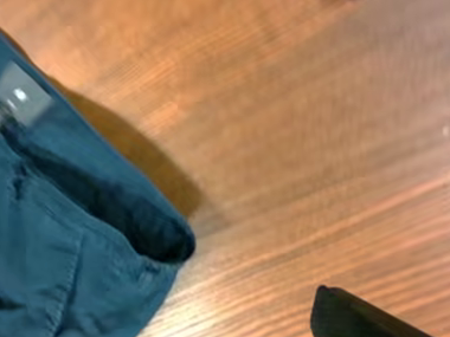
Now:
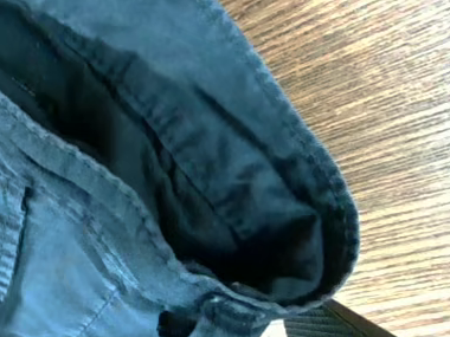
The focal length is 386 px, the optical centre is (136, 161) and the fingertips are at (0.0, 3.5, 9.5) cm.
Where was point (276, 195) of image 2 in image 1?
[172, 232]
